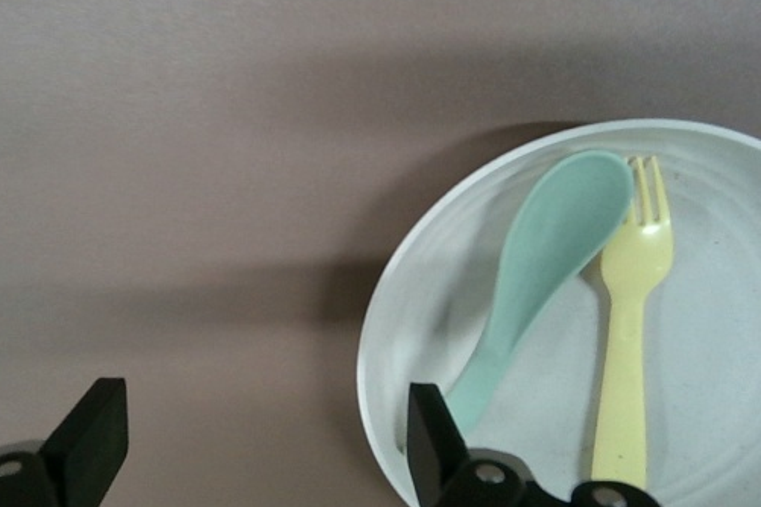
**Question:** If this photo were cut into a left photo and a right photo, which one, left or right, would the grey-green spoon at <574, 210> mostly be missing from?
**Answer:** left

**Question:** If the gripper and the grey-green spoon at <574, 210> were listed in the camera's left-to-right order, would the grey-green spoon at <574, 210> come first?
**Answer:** no

